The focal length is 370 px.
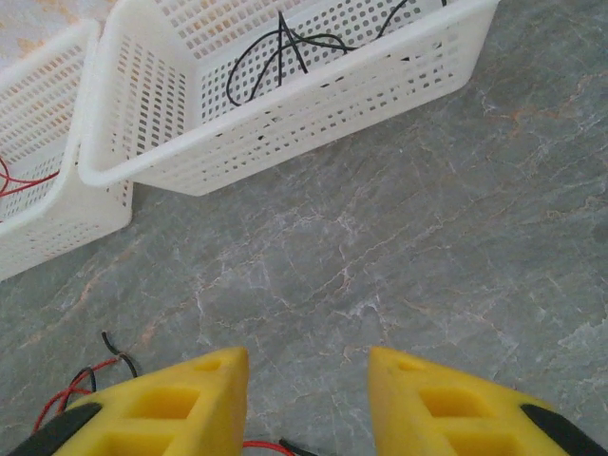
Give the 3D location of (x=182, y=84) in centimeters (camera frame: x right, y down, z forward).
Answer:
(-14.6, -16.4, 43.0)

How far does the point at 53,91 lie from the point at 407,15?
17.48 inches

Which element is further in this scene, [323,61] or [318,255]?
[323,61]

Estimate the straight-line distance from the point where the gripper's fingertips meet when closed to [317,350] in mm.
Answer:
182

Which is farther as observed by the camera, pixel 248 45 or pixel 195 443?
pixel 248 45

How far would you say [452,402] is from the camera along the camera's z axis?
72 millimetres

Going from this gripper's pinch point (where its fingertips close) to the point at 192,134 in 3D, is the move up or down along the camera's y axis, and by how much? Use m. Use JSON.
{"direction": "up", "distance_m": 0.097}

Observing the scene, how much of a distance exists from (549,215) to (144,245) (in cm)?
36.0

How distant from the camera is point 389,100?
0.918ft

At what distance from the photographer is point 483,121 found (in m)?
0.283

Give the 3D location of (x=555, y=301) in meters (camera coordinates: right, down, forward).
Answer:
(0.147, 0.046, 0.218)

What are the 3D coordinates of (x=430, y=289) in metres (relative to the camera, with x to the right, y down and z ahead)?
(0.083, 0.044, 0.251)

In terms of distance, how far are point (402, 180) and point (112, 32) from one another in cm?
33.3

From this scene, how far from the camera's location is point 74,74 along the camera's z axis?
462 mm

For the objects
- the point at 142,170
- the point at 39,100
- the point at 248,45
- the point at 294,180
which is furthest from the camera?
the point at 39,100

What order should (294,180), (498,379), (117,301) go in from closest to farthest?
(498,379), (294,180), (117,301)

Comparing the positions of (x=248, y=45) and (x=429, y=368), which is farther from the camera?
(x=248, y=45)

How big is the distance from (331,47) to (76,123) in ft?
0.820

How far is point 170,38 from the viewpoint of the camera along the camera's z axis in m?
0.429

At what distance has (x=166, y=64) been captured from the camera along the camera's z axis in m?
0.419

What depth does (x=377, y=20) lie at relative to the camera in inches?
14.34

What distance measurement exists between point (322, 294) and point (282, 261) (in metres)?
0.047

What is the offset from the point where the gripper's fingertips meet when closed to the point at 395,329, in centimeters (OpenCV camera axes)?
(5.9, 3.5, 15.7)

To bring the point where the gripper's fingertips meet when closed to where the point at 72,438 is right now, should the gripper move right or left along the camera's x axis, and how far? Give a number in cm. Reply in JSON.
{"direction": "left", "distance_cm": 3.6}

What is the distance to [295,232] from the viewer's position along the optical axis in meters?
0.314

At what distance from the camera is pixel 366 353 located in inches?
9.92

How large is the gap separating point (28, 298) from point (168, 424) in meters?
0.490
